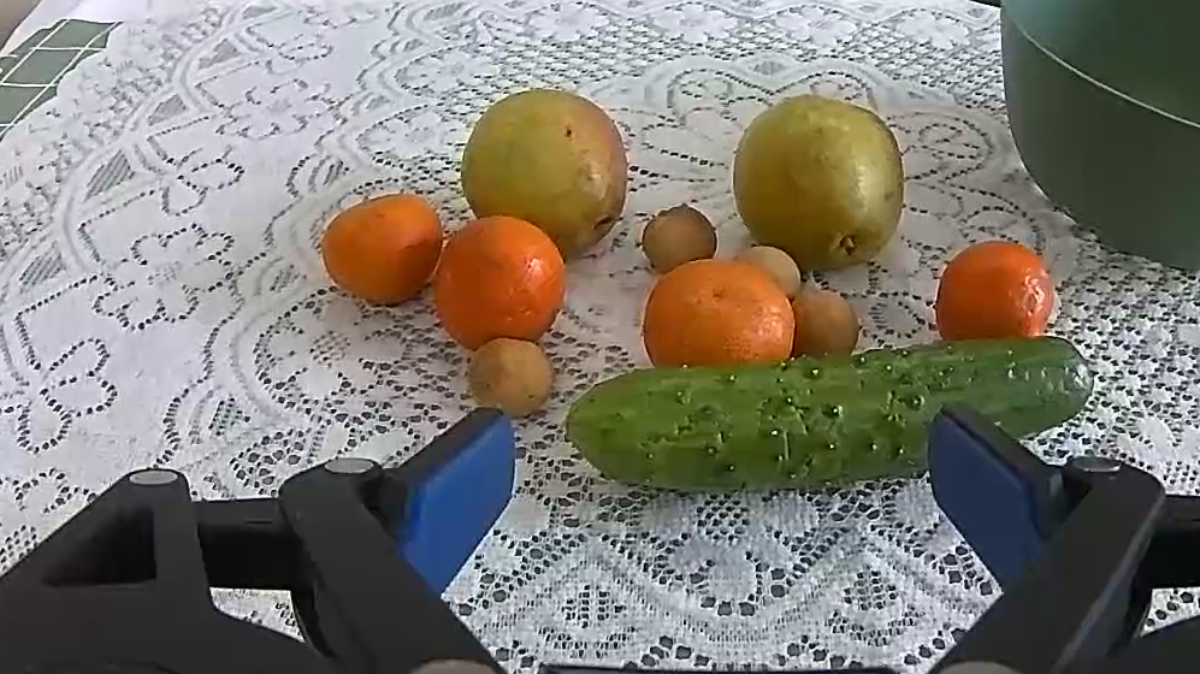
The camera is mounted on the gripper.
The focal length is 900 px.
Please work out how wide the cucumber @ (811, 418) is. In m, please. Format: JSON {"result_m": 0.036}
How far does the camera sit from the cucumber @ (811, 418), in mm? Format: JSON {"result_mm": 241}
